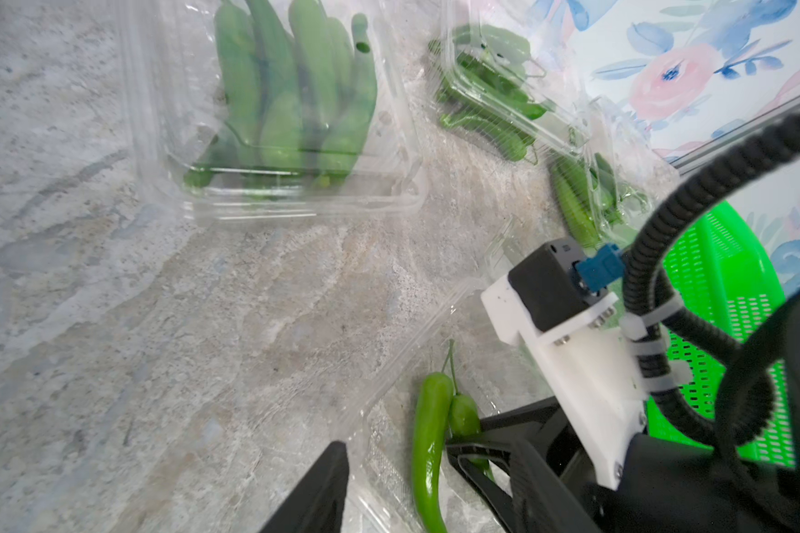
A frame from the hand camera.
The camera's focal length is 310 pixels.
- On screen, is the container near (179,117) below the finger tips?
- No
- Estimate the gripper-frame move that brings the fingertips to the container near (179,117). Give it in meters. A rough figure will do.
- 0.14 m to the left / 0.09 m up / 0.14 m forward
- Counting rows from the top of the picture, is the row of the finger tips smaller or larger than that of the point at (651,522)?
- Smaller
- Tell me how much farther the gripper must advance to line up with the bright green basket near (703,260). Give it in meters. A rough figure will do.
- About 0.24 m
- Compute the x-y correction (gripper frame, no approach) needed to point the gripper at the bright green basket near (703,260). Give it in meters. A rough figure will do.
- 0.30 m to the right / 0.05 m down
